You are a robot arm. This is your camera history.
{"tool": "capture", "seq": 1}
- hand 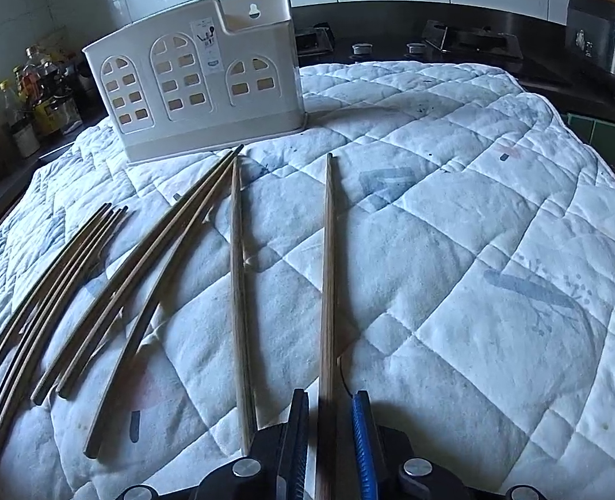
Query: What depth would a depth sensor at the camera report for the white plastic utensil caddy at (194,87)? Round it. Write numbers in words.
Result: twenty-eight centimetres
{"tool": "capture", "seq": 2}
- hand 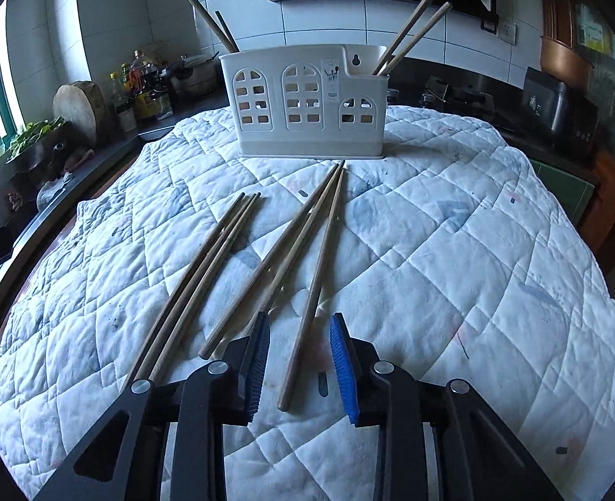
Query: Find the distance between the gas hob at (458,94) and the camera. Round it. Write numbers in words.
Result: sixty centimetres
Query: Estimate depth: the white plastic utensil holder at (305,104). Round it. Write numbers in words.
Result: twenty-six centimetres
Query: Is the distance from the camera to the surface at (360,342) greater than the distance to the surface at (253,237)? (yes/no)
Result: no
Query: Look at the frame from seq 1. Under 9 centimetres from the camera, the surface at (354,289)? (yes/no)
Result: no
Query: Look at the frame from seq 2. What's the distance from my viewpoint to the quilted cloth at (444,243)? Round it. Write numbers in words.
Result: twenty centimetres
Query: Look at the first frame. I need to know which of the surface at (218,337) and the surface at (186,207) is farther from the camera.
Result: the surface at (186,207)
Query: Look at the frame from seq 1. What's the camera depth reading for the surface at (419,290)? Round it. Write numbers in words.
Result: sixteen centimetres
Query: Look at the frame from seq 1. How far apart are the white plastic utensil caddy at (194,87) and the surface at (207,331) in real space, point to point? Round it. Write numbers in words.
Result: twenty-three centimetres
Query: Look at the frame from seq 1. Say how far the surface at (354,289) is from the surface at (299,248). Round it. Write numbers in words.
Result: four centimetres
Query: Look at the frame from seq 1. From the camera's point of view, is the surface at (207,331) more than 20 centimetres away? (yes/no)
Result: no
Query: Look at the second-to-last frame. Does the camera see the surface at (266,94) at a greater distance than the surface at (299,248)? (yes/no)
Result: yes
